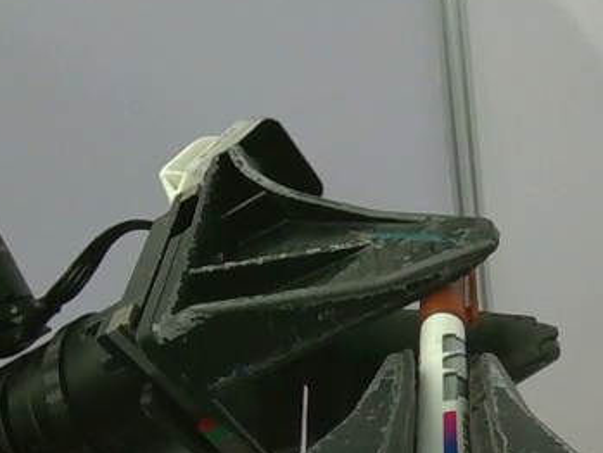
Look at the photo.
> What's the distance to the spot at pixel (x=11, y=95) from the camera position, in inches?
Its depth is about 27.9 in.
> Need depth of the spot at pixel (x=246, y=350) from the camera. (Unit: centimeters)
About 18.4 cm.
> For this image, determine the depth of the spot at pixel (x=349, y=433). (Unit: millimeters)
Around 100 mm.
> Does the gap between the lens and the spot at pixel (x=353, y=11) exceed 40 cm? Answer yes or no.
yes
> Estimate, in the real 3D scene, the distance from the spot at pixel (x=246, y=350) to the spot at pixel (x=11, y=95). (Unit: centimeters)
Roughly 58.8 cm in a straight line.
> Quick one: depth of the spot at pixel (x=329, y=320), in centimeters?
That's 17.7 cm.
